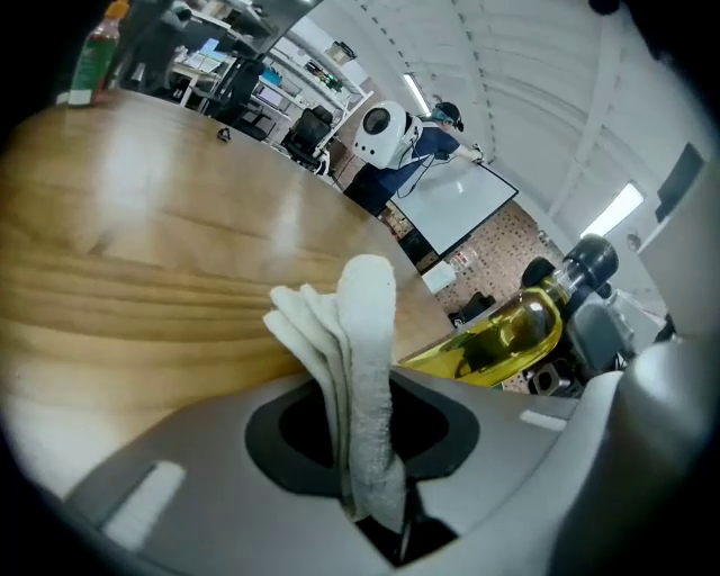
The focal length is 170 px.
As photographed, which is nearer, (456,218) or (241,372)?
(241,372)

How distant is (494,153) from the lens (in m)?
2.151

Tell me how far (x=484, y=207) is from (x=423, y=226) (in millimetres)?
549

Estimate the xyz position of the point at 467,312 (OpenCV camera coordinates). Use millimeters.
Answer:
(1523, 378, 2158)

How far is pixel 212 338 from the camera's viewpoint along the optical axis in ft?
0.256

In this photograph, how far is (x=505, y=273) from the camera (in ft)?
7.075

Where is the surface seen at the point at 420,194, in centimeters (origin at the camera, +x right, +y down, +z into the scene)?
(60.6, -91.8, 153.2)

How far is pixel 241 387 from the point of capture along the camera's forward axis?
7.5 cm

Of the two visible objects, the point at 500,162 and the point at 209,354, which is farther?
the point at 500,162

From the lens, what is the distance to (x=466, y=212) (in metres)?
1.227

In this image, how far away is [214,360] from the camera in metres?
0.073

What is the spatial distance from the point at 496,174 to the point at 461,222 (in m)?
0.558

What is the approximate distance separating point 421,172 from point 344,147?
4.499 metres

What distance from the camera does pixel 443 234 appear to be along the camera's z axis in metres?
1.334

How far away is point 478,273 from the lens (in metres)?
2.408

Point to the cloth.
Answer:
(362, 361)

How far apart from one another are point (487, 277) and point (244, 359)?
120.75 inches

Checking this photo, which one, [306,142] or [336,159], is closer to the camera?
[306,142]
